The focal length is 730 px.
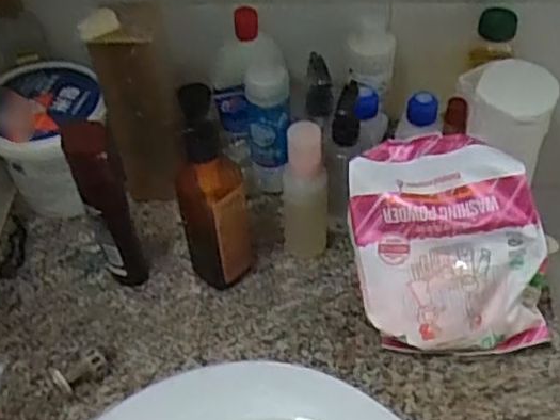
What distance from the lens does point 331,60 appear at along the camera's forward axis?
2.809 ft

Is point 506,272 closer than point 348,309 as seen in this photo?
Yes

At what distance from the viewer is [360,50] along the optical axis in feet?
2.733

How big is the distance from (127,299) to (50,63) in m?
0.303

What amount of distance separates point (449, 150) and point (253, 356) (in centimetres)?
27.8

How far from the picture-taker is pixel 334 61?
869 millimetres

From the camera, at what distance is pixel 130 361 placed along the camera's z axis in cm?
73.1

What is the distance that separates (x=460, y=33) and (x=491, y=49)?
0.053m

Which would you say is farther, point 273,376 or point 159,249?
point 159,249

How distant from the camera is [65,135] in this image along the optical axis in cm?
65.3

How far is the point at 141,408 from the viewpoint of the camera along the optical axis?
0.687m

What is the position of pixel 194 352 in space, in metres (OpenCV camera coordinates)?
(-0.086, 0.144, 0.741)

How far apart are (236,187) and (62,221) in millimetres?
272

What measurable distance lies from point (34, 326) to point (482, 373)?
45.8 cm

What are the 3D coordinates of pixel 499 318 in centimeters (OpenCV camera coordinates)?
(20.7, 10.2, 68.4)

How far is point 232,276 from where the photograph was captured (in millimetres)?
756

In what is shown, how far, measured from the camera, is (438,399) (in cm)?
69.2

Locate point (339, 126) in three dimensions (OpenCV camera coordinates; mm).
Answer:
(62, -86, 754)

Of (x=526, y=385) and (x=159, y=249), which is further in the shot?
(x=159, y=249)

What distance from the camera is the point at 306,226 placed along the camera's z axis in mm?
800
